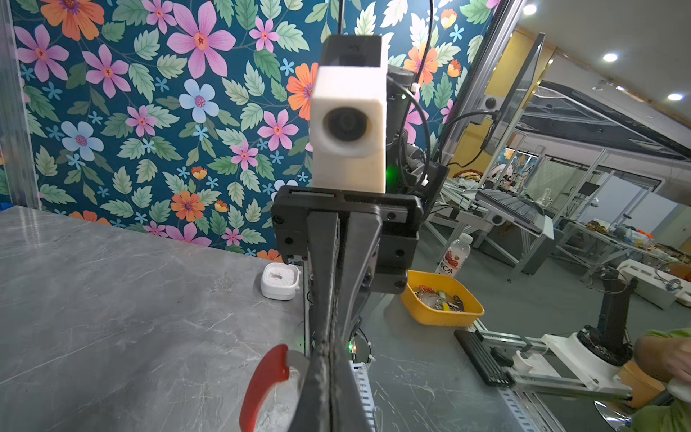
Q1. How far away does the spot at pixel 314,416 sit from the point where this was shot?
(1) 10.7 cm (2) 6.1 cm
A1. 2

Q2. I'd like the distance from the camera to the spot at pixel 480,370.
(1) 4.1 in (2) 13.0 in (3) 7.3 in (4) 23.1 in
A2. 4

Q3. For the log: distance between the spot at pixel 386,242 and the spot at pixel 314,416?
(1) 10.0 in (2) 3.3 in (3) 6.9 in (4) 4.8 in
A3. 4

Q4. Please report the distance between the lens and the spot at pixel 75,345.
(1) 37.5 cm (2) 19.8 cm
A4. 1

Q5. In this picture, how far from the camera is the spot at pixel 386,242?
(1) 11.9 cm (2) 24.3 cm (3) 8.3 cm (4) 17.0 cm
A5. 4

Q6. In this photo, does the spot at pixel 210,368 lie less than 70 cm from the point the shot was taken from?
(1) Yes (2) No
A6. 1

